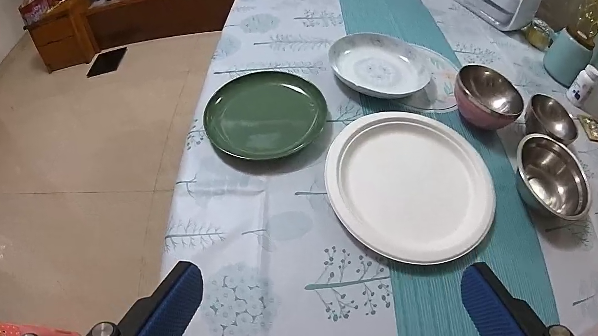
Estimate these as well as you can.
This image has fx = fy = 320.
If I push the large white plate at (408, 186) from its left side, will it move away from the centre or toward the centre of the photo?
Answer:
away from the centre
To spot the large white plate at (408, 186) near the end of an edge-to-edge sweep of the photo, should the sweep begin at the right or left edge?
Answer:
left
